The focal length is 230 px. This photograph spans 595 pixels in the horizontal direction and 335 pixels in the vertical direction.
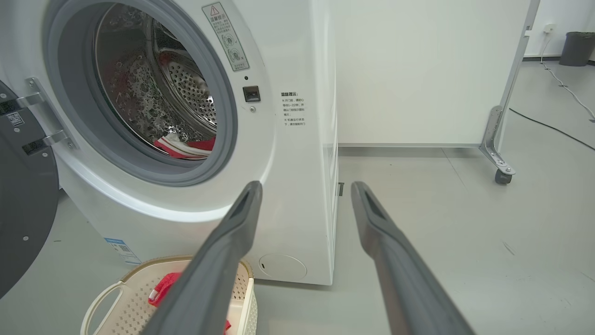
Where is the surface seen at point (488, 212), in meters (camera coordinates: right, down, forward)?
(0.558, 0.133, 0.650)

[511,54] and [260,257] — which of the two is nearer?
[260,257]

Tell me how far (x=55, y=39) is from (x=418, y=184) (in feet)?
3.074

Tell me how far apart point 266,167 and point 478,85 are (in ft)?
2.573

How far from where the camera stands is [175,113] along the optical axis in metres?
0.659

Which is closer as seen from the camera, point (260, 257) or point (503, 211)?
point (260, 257)

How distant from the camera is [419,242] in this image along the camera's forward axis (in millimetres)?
593

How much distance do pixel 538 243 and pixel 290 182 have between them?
67.2 centimetres

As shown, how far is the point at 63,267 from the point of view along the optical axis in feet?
2.104

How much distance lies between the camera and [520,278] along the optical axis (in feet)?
1.579

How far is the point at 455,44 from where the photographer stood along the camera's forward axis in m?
0.674

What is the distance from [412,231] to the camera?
628 mm

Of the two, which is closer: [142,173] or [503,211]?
[142,173]

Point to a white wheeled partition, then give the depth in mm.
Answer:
(418,70), 735 mm

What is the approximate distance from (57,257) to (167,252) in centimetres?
48.3

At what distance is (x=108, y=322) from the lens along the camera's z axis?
1.255 ft

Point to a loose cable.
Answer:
(552, 128)

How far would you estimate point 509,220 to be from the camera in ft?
2.030

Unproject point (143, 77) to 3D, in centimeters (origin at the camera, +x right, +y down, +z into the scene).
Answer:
(-40.3, -23.7, 59.1)
